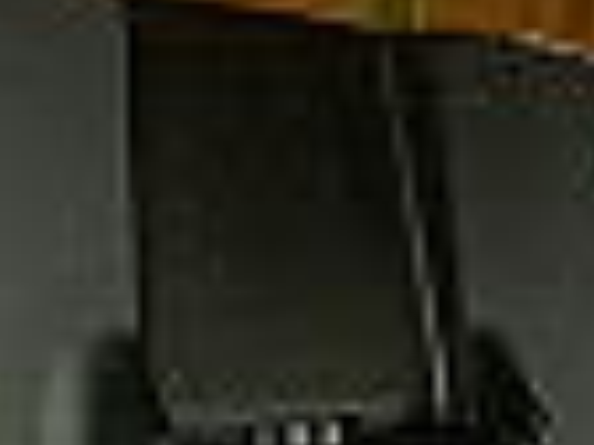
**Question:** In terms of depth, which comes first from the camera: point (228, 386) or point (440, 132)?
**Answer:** Point (228, 386).

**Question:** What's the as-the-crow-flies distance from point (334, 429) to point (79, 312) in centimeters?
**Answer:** 15.6 cm.

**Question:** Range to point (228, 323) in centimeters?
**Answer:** 49.8 cm.

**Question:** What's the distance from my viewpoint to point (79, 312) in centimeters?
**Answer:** 43.2 cm.

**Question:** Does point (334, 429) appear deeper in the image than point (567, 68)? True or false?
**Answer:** False.

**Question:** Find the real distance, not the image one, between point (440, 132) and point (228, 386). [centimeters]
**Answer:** 19.6 cm.

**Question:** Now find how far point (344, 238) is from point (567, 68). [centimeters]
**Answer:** 19.0 cm.

